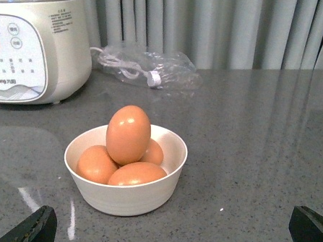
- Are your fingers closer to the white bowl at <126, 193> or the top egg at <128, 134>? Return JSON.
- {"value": "white bowl"}
